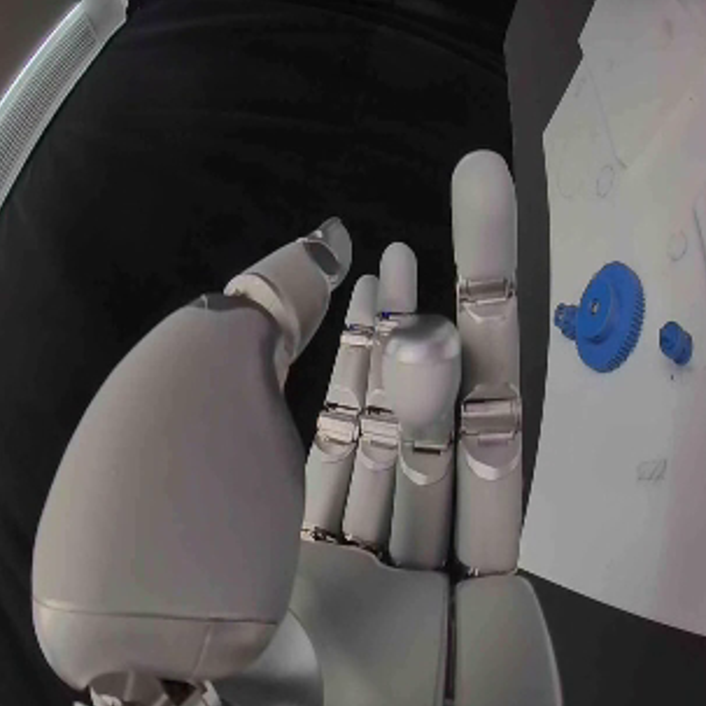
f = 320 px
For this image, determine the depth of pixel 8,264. 612 millimetres
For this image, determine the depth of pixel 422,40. 757 millimetres
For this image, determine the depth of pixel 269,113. 693 millimetres
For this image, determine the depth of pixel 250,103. 708 millimetres
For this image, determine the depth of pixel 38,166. 732 millimetres
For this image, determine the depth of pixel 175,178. 655 millimetres
